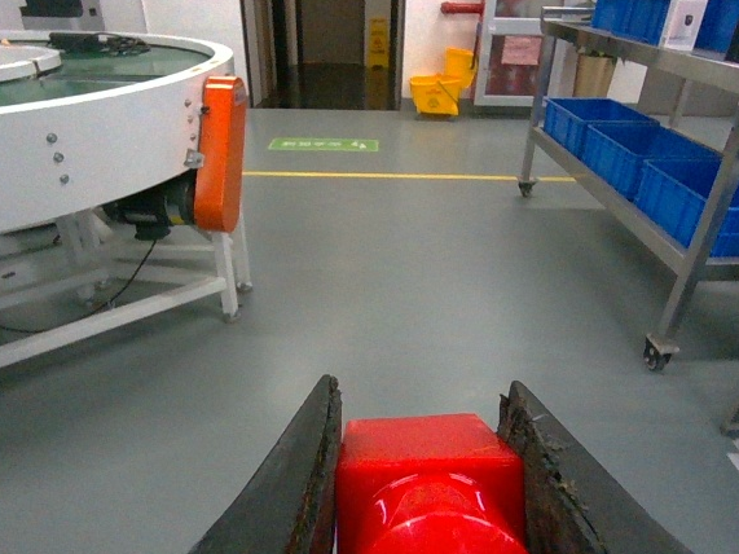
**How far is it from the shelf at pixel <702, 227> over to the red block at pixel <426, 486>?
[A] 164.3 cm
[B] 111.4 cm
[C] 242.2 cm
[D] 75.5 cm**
[A]

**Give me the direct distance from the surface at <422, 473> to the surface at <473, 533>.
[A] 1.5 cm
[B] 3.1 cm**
[A]

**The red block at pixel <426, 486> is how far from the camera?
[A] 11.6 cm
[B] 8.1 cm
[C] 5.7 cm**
[B]

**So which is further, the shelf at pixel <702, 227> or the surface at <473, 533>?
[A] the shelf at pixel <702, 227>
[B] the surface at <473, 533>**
[A]

